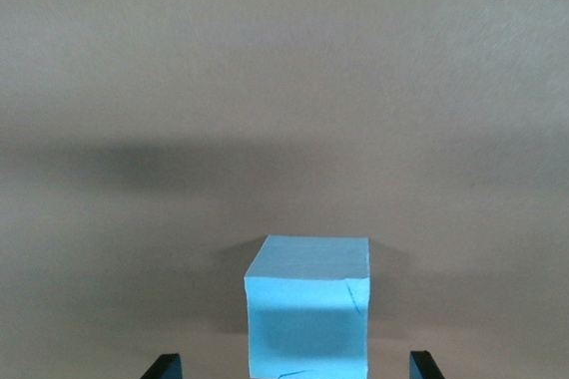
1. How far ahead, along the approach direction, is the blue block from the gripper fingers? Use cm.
1.8 cm.
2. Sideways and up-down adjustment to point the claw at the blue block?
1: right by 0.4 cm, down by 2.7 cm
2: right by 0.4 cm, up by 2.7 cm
2
